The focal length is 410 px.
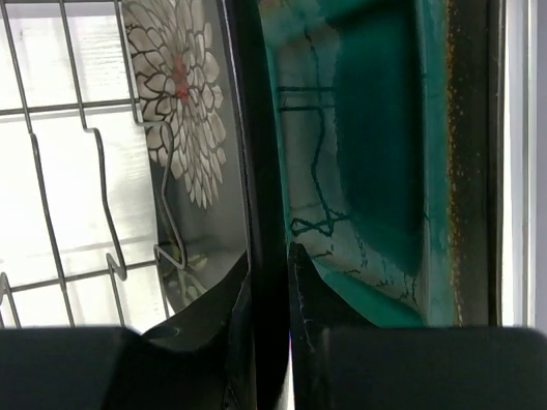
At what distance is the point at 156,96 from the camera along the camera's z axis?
0.798 ft

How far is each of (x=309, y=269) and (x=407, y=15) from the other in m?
0.09

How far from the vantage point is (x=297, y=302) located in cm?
9.1

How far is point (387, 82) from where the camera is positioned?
0.485 ft

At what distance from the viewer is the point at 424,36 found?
125 mm

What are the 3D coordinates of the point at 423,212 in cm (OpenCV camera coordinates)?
(5.3, 0.3, 14.1)

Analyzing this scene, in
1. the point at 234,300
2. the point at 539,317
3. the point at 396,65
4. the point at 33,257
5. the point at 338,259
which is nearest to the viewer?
the point at 234,300

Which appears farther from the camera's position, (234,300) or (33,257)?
(33,257)

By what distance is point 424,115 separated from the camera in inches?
5.20

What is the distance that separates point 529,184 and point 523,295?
0.406ft

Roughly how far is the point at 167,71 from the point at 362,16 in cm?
11.3

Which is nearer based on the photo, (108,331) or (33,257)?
(108,331)

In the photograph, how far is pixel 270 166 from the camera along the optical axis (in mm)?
105

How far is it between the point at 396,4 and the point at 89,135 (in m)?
0.22

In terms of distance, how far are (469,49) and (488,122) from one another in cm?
2.1

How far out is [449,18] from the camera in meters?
0.11

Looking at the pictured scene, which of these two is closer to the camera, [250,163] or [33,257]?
[250,163]

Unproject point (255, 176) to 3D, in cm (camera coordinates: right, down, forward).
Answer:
(-0.4, -0.7, 10.3)

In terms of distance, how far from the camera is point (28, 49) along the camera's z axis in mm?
259

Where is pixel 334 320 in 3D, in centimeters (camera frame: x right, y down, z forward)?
(1.2, 2.3, 8.0)

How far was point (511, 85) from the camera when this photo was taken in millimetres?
379

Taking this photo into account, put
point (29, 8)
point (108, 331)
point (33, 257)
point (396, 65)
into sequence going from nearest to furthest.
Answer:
point (108, 331) → point (396, 65) → point (29, 8) → point (33, 257)

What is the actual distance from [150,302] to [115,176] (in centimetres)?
9.7
